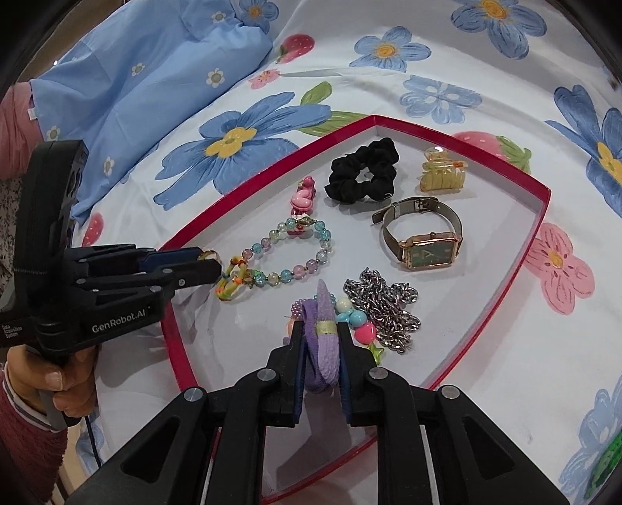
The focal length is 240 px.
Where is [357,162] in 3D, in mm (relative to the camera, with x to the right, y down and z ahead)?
(38, -94, 199)

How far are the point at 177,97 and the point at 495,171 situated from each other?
59.3cm

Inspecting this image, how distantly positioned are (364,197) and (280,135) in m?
0.160

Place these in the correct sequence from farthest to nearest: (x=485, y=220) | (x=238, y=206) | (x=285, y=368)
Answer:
(x=238, y=206) > (x=485, y=220) > (x=285, y=368)

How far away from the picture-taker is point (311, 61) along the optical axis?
357 millimetres

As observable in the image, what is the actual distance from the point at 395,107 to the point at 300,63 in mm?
275

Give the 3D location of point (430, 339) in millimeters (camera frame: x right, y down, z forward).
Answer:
(63, 40, 117)

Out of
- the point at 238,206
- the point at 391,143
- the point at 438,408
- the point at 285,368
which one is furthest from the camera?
the point at 238,206

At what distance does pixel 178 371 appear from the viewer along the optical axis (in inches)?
4.55

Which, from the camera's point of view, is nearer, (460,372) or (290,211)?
(460,372)

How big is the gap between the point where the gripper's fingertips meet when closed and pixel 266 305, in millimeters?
44

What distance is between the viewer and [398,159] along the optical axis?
195 mm

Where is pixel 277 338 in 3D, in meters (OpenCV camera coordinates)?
(-0.024, 0.044, 0.141)

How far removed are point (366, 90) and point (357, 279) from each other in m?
0.305

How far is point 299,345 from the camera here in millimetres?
98

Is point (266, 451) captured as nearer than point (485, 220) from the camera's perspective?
Yes

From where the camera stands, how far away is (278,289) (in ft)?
0.529

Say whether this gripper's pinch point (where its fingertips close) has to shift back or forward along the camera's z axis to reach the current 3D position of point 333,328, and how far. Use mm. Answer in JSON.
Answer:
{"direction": "back", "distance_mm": 23}

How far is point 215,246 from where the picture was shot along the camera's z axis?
0.199 metres

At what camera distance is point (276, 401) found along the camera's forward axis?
0.227ft

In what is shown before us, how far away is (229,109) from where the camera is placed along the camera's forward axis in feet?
1.225

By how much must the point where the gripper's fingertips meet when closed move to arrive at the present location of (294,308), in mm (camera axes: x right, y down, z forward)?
(-14, -11, 15)

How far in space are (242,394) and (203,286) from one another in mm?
134

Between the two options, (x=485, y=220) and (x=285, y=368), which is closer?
(x=285, y=368)

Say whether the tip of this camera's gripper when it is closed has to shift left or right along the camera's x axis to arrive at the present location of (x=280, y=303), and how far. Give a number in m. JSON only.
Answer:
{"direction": "left", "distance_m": 0.024}

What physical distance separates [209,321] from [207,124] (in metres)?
0.389

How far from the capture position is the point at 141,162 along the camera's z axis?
1.208ft
